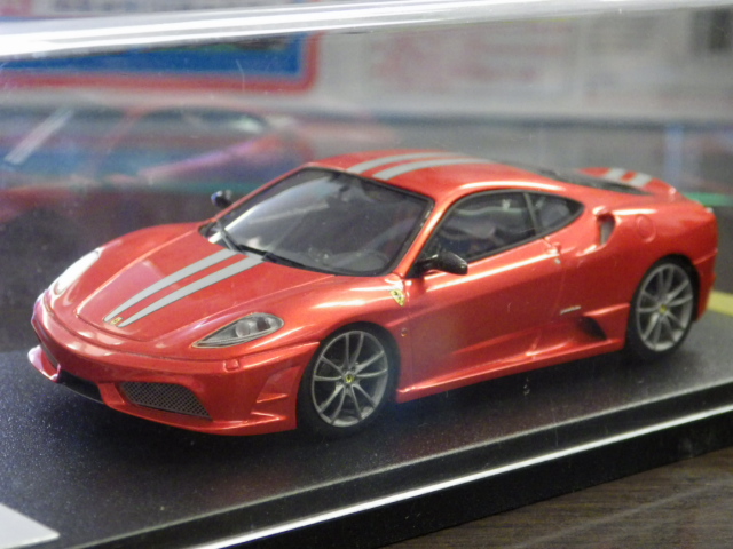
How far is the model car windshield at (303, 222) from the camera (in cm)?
28.5
